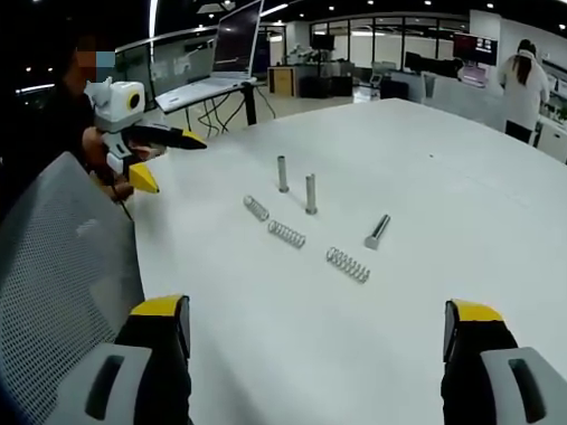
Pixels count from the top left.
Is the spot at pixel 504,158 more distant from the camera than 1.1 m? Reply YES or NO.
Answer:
NO
